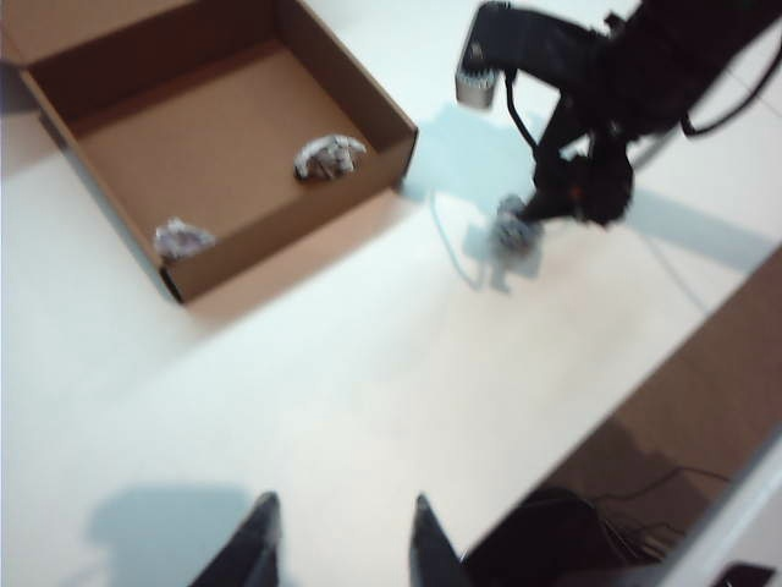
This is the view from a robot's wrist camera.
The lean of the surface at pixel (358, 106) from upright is 1 deg.
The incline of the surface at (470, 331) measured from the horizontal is 0 deg.
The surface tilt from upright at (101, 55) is 4 deg.
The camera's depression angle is 66 deg.
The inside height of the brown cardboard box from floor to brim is 2.4in.
